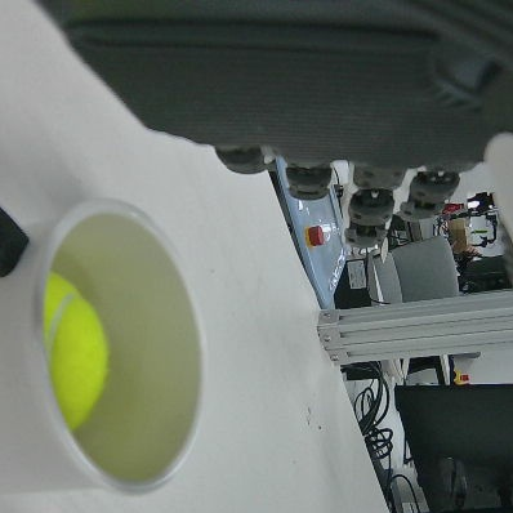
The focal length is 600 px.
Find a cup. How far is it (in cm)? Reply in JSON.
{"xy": [148, 374], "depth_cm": 24.6}
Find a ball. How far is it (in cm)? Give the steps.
Position in the image: (74, 351)
Edges: (67, 282), (87, 417)
Size in the image = √((87 - 67)² + (417 - 282)²) = 136 px
Physical size ≈ 5.4 cm
Distance from the camera = focal length × physical size / size in the image = 600 × 5.4 / 136 = 23.8 cm
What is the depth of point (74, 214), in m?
0.184
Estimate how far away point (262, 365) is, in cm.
52.4
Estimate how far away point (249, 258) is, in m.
0.525
